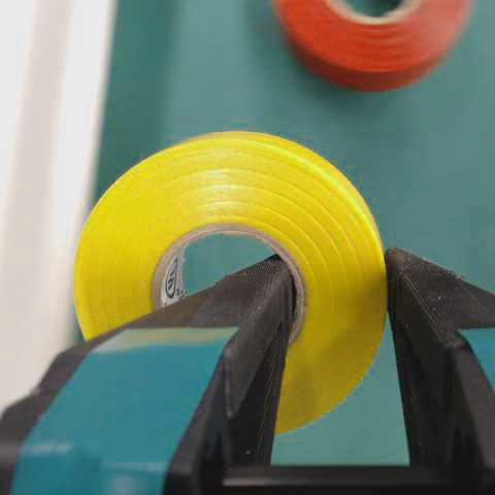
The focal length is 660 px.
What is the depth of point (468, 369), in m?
0.079
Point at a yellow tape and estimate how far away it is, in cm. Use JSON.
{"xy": [255, 185], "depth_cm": 13.0}
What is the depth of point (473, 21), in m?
0.265
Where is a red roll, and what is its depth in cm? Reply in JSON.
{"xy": [356, 51], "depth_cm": 23.9}
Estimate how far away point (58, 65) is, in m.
0.249
